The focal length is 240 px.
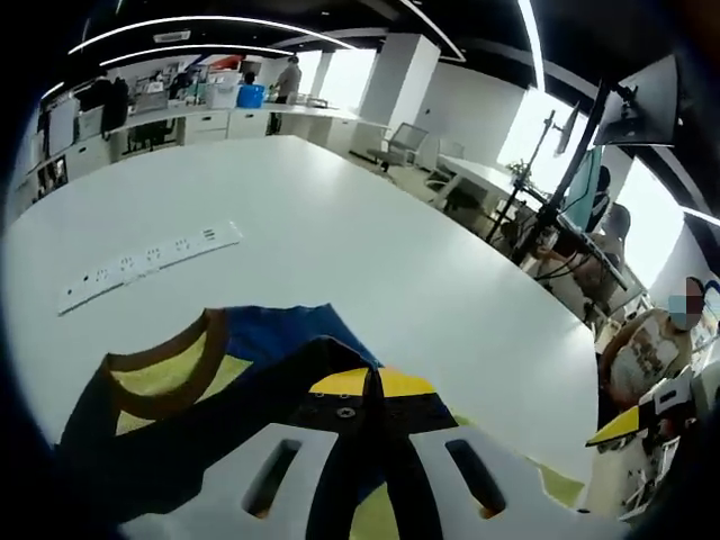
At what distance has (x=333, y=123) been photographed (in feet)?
7.755

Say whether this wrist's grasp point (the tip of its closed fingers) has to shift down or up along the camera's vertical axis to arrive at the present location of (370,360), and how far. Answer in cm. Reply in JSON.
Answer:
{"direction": "down", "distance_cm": 3.1}

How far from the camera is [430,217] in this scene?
511 millimetres

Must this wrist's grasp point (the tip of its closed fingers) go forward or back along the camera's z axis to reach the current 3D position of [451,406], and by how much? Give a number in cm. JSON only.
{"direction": "forward", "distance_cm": 5.7}

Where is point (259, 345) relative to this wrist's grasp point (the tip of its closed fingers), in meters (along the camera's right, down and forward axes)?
(-0.089, 0.014, 0.050)

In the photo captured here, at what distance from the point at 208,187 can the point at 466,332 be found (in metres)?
0.482

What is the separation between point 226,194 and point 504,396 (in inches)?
19.72

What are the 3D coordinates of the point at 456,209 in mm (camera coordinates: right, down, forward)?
(941, -639, 2449)

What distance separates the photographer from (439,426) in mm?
60

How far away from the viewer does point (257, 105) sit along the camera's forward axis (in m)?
1.724

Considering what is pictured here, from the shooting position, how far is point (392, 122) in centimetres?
361.0

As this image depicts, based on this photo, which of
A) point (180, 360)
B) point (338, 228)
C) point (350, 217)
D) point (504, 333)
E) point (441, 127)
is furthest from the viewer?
point (441, 127)

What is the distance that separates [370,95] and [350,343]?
470.7cm

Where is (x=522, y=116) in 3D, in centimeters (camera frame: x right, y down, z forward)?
(282.8, -281.8, 308.2)

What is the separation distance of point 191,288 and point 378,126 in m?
3.459

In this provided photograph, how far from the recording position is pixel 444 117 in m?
4.003

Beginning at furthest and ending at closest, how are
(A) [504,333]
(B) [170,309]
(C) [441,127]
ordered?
(C) [441,127] → (A) [504,333] → (B) [170,309]

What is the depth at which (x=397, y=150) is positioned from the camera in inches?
113.69

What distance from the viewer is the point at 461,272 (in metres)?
0.367

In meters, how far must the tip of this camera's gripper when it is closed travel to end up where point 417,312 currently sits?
0.154

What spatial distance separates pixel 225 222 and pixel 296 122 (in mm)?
3153

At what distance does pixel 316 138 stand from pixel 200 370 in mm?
2973

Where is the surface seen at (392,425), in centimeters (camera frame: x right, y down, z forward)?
(0.7, 5.1, 6.5)

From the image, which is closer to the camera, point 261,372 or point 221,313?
point 261,372

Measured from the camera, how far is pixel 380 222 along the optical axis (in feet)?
1.364

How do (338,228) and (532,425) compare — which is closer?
(532,425)
